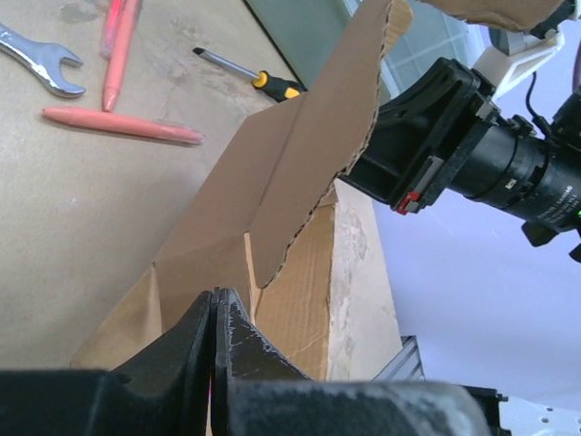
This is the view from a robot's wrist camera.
Increasing the gripper's distance from the wrench @ [43, 57] requires a lateral move to the right.
The side of the image the screwdriver @ [281, 89] must move toward to reach the wrench @ [43, 57] is the left.
In this photo, the way the pink pen @ [106, 54] must go, left or right, to reach the screwdriver @ [281, 89] is right.
